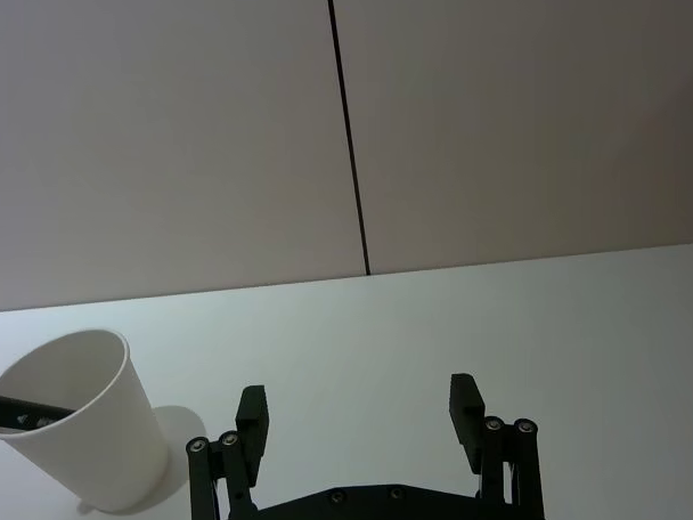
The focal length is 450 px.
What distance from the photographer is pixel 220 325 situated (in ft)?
1.68

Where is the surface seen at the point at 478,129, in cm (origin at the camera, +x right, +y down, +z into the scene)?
(13.2, -13.1, 44.9)

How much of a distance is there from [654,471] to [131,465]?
38.6 cm

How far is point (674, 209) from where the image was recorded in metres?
0.50

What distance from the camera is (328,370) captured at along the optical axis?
0.44 m

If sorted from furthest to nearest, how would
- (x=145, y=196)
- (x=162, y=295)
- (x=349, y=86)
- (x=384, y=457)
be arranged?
(x=162, y=295), (x=145, y=196), (x=349, y=86), (x=384, y=457)

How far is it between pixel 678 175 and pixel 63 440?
60.4cm

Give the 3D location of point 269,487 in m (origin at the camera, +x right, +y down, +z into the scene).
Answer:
(-0.060, 0.179, 0.351)

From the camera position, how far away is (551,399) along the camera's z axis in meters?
0.38

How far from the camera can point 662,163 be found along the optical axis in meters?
0.47

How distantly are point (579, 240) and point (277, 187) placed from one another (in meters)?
0.36

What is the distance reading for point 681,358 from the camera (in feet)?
1.31

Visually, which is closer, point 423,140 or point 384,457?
point 384,457

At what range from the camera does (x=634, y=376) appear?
392 mm

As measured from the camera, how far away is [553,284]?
503 millimetres

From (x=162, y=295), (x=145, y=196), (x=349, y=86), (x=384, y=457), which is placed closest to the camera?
(x=384, y=457)

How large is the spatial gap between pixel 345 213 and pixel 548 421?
28.6cm

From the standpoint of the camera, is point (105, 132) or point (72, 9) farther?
point (105, 132)

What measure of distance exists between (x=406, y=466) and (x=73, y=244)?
1.475 ft

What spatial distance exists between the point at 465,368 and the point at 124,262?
1.356ft

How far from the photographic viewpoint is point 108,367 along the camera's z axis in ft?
1.11

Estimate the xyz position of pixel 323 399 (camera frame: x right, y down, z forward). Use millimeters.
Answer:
(-21, 129, 412)
